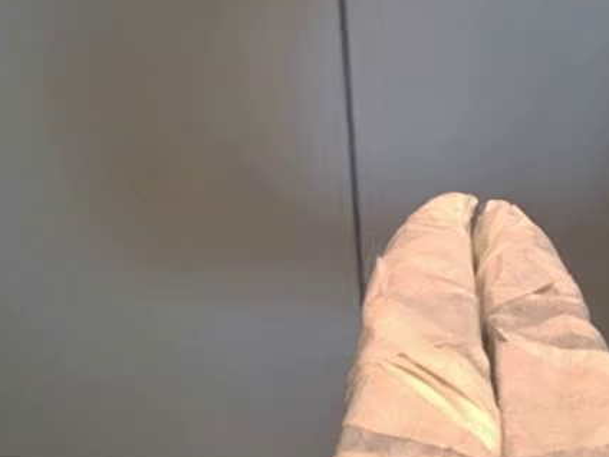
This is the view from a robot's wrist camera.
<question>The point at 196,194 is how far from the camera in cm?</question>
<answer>Approximately 77.1 cm</answer>
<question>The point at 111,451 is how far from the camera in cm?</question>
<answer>Approximately 105.7 cm</answer>
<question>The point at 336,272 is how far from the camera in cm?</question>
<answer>Approximately 81.7 cm</answer>
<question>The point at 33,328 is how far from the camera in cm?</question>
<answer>Approximately 91.4 cm</answer>
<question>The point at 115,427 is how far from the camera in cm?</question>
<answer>Approximately 102.3 cm</answer>
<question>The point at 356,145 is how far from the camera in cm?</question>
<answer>Approximately 72.0 cm</answer>
